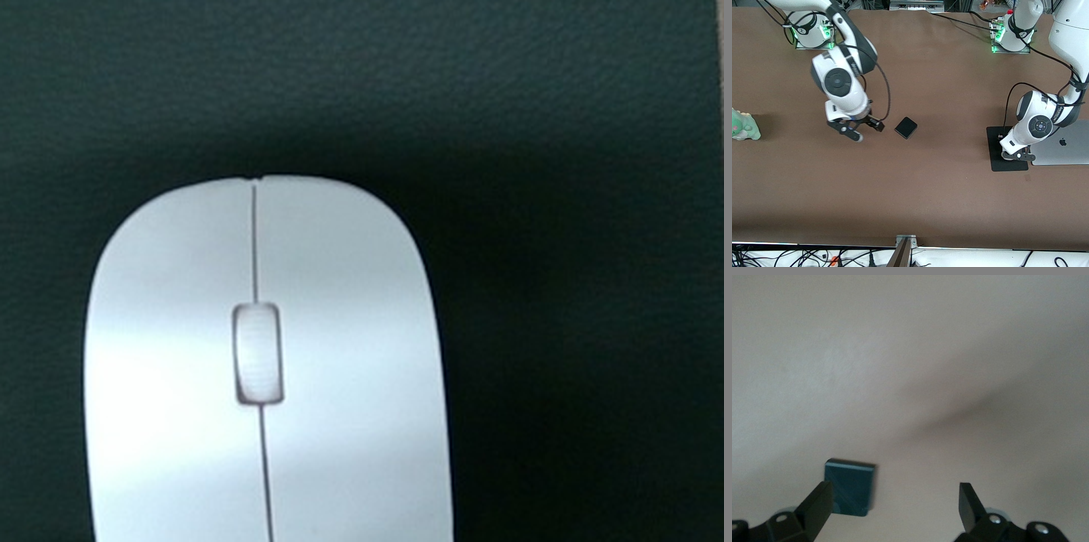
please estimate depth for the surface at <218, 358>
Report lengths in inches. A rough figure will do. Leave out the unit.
5
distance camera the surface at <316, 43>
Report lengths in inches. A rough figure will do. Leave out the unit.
5
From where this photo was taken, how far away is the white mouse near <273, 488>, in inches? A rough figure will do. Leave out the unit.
5
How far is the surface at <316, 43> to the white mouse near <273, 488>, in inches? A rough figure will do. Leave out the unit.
3
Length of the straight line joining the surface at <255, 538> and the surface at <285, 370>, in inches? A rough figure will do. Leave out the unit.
1
